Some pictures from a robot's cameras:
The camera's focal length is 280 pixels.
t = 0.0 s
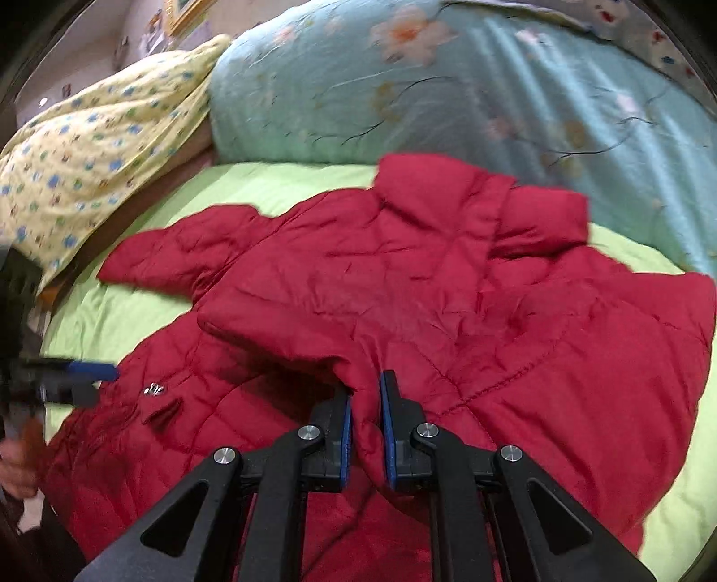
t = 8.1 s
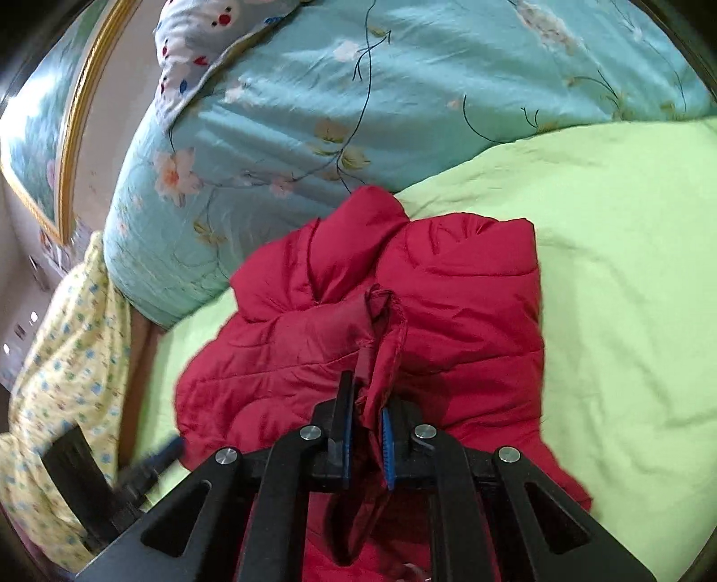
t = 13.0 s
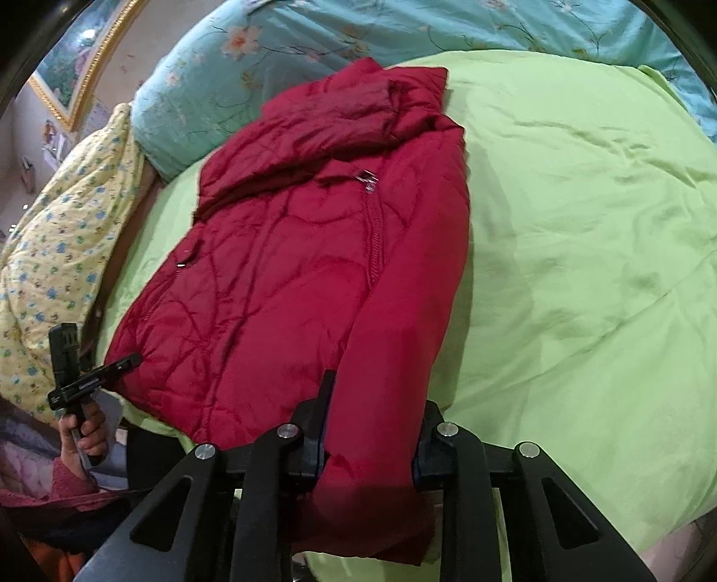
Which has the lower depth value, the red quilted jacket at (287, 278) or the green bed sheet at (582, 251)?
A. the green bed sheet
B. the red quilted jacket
A. the green bed sheet

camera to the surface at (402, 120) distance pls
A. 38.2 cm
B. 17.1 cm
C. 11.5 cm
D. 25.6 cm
D. 25.6 cm

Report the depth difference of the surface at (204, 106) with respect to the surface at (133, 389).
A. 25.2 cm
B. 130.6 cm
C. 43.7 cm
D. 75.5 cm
A. 25.2 cm

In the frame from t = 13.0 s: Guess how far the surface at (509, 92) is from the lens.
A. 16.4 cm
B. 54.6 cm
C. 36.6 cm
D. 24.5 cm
D. 24.5 cm

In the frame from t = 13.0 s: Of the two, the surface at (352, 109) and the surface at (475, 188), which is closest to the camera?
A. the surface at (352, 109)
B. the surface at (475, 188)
B. the surface at (475, 188)

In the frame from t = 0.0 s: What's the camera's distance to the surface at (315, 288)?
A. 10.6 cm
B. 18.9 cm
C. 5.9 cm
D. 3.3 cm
B. 18.9 cm

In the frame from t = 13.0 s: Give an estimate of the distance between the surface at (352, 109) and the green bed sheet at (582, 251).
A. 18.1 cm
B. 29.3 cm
B. 29.3 cm

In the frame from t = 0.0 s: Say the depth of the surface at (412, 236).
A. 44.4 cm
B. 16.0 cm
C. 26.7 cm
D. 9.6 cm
C. 26.7 cm

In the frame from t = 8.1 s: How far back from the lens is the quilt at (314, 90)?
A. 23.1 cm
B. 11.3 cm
A. 23.1 cm

